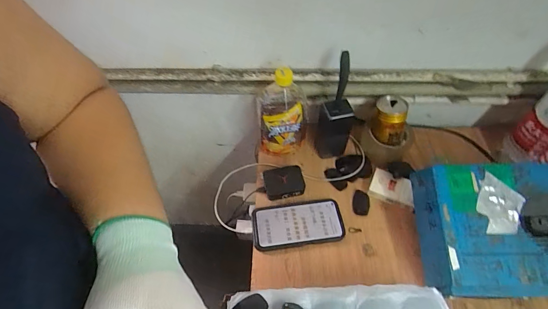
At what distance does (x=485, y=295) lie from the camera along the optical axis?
0.435 m

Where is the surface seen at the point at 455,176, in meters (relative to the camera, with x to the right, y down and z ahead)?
(0.281, 0.034, 0.477)

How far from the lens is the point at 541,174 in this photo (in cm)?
48.2

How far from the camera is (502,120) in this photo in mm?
719

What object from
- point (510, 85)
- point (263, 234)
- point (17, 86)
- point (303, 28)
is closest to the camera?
point (17, 86)

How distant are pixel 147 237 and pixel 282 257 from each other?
34.2 centimetres

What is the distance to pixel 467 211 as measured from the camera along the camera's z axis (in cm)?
46.1

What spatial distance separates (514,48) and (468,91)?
0.112 metres

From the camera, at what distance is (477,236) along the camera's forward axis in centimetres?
45.1

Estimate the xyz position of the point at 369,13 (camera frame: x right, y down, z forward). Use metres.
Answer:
(0.165, -0.242, 0.529)

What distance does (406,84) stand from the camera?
0.617 meters

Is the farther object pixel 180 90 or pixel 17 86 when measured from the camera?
pixel 180 90

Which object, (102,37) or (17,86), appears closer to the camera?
(17,86)

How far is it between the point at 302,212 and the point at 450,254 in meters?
0.244

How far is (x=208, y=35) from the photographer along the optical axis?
0.543 m

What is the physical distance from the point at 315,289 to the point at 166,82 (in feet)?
1.539

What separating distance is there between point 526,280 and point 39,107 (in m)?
0.618

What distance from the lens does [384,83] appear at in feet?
2.023

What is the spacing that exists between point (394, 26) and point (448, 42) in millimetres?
130

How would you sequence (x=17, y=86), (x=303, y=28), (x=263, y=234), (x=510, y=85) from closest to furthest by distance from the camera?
(x=17, y=86), (x=303, y=28), (x=263, y=234), (x=510, y=85)

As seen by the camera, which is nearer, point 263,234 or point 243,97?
point 263,234

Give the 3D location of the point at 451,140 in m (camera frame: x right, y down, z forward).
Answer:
(0.399, -0.032, 0.692)

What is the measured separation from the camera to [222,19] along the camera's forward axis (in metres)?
0.505
